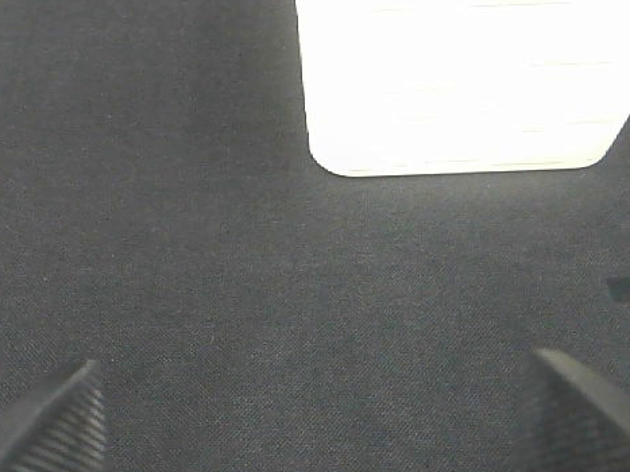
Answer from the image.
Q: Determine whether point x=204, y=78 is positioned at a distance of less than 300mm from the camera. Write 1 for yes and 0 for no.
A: 0
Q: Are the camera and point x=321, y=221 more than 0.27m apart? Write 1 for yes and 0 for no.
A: 1
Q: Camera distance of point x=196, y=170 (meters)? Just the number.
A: 0.488
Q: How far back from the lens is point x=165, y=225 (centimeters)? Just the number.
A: 45.4
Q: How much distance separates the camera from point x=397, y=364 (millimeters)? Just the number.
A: 396
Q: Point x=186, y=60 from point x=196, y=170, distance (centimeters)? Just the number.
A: 12.9
